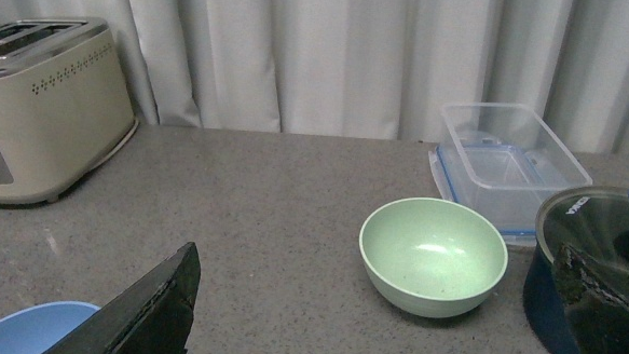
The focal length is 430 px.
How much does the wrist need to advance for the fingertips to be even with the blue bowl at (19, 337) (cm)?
Roughly 13.5 centimeters.

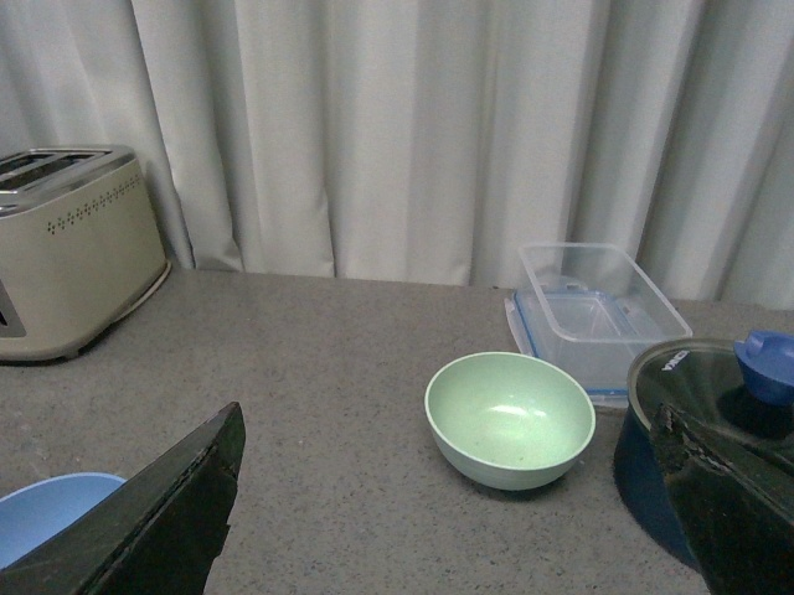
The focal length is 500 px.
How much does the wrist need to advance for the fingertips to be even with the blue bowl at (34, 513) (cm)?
Roughly 13.5 centimeters.

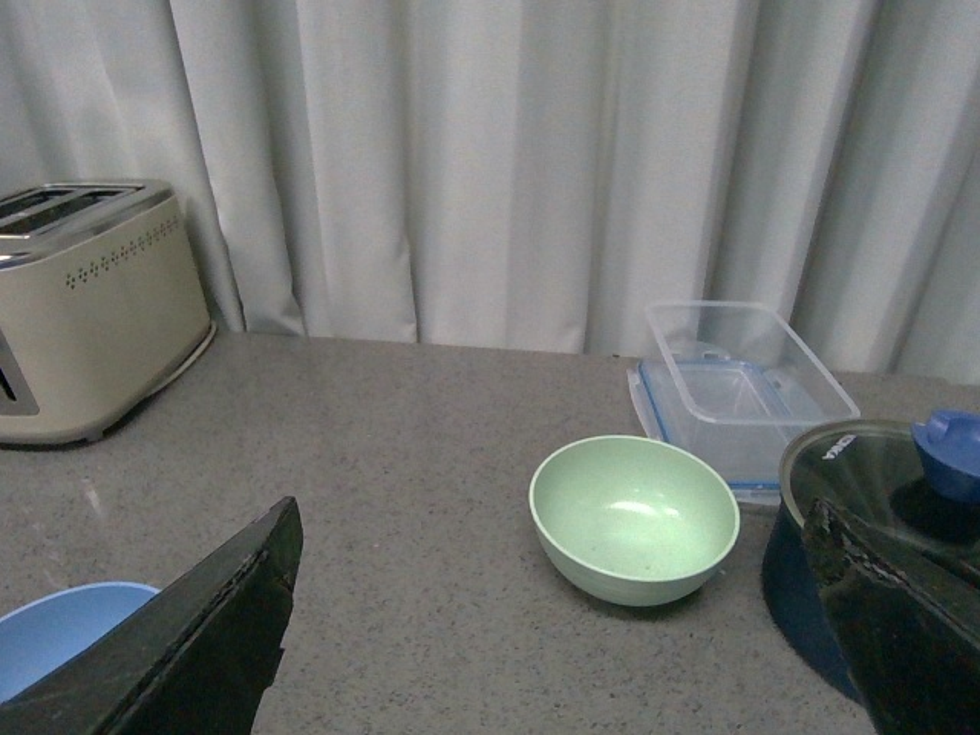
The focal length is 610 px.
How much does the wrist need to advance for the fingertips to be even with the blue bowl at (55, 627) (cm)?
Roughly 13.8 centimeters.

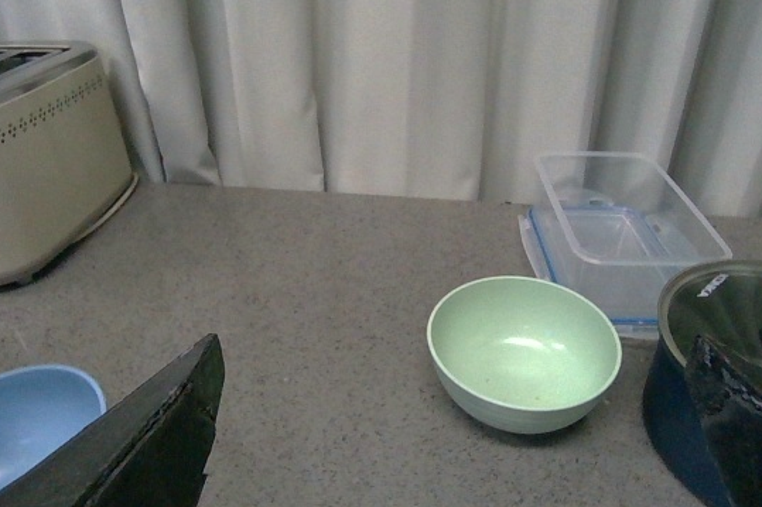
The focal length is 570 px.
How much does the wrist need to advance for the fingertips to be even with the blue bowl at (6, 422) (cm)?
Roughly 15.4 centimeters.

